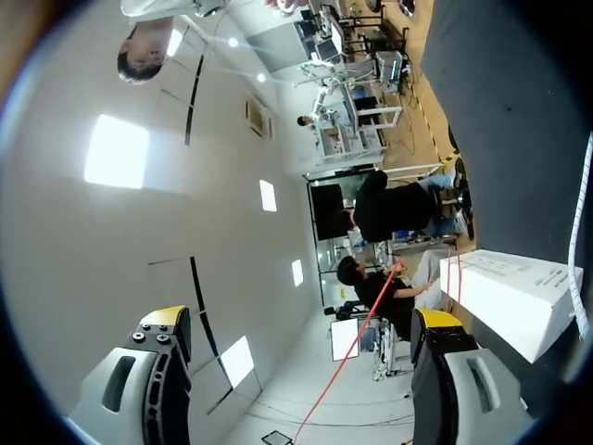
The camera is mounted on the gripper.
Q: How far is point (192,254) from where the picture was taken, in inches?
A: around 71.4 inches
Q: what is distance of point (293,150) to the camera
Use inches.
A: around 191.9 inches
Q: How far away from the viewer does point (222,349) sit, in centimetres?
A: around 189.8 centimetres
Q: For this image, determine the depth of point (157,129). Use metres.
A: around 1.386 metres
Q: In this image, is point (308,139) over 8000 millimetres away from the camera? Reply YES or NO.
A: NO
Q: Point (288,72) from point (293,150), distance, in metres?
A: around 2.541 metres
